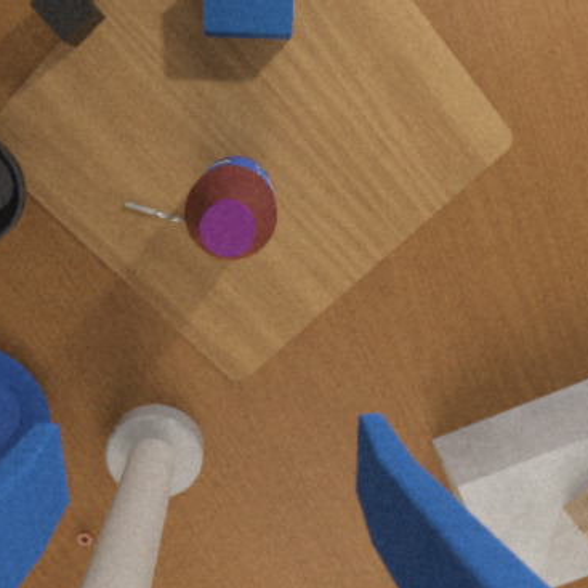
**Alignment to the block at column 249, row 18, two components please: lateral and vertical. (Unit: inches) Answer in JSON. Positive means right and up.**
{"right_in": 0.3, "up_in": 5.6}

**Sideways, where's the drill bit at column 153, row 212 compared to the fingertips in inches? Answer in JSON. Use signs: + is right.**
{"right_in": -2.8}

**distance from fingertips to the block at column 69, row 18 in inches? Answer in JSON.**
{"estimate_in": 14.9}

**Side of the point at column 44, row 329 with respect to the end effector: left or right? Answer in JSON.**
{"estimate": "left"}

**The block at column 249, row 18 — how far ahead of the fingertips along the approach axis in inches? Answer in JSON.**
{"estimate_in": 13.1}

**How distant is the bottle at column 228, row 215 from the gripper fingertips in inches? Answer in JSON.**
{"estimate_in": 8.0}

